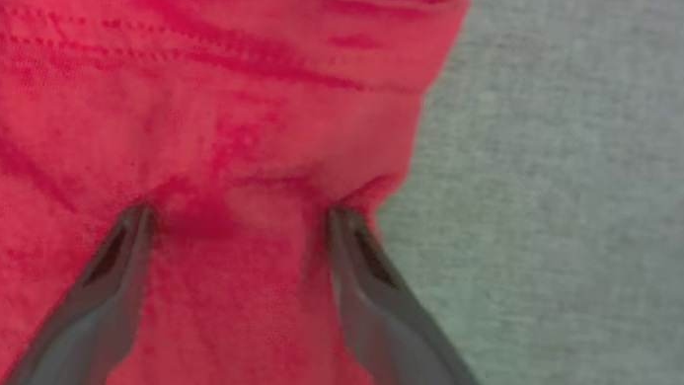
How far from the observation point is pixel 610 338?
128 millimetres

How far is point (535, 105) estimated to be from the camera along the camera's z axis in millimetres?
117

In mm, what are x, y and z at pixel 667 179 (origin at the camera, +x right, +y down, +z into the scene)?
(71, -3, 123)

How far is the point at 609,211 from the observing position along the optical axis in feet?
0.404

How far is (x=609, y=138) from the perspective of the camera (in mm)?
121

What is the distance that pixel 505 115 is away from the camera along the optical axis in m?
0.115

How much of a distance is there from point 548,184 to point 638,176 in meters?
0.020

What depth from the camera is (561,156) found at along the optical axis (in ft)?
0.392

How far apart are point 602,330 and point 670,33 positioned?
68 mm

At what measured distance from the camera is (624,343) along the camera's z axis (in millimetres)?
128

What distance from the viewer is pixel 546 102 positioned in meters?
0.117

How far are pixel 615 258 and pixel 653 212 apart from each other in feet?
0.043

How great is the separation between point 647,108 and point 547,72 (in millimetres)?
24

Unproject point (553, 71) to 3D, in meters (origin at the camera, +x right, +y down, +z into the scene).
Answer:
(0.044, -0.026, 0.116)

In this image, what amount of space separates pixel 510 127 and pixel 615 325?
0.054 meters

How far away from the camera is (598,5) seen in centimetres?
11.5

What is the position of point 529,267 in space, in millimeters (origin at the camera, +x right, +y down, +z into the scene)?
(42, 17, 122)

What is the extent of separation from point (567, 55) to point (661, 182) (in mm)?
36
